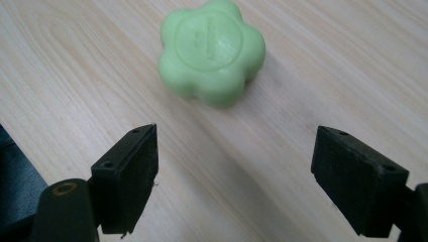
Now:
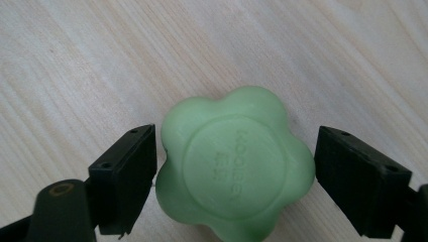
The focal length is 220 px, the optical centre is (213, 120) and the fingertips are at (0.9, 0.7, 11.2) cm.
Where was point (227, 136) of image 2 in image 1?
[201, 22]
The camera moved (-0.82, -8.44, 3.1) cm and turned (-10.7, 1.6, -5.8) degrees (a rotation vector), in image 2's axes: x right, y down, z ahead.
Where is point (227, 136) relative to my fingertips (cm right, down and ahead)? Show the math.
In image 1: (201, 22)
Lens distortion: small
Without the rotation = (201, 22) rotated by (10.7, -1.6, 5.8) degrees = (206, -34)
Shift in y = -34 - 136 = -170 px
Pixels from centre = -34 - 120 = -154 px
Depth = (focal length * move down - pixels from centre * move ahead) / shift = (220 * (-8.44) - (-154) * 3.1) / (-170) = (-1856.8 - (-477.4)) / (-170) = -1379.4 / (-170) = 8.1 cm
Right of the camera = (x - centre x) * depth / focal length = (227 - 213) * 8.1 / 220 = 0.5 cm
Down from the camera = (y - centre y) * depth / focal length = (136 - 120) * 8.1 / 220 = 0.6 cm
From the fingertips = (right, down, depth) - fingertips = (0.5, 0.6, 8.1) - (0.9, 0.7, 11.2) = (-0.4, -0.1, -3.1) cm
Between the fingers? maybe
